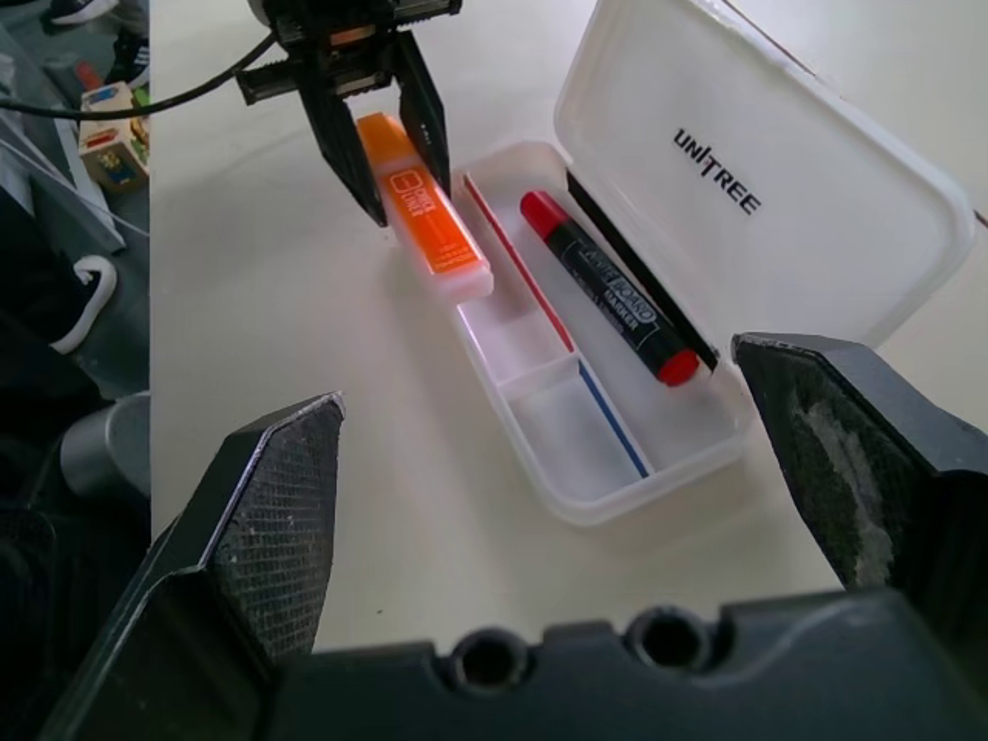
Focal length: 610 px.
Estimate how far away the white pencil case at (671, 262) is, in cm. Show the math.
Real size ≈ 16.4 cm
Edge pixels: (515, 447), (821, 85)
Size in the image = √((821 - 515)² + (447 - 85)²) = 474 px
Distance from the camera = focal length × real size / size in the image = 610 × 16.4 / 474 = 21.1 cm
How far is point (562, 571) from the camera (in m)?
0.22
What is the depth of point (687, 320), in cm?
25.2
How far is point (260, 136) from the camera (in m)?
0.38
